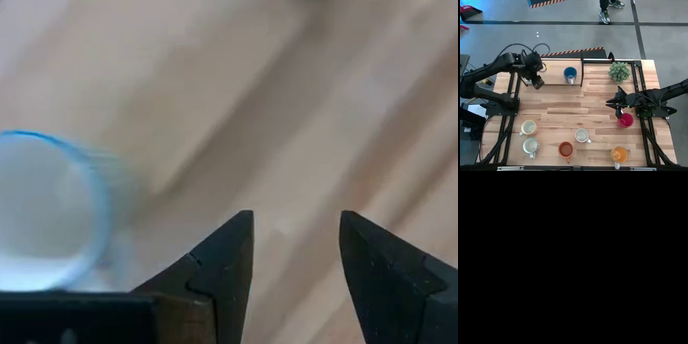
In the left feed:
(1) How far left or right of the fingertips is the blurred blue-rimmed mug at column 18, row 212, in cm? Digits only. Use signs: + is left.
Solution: +13.7
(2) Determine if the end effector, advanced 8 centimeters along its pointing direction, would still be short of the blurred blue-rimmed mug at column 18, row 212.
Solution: no
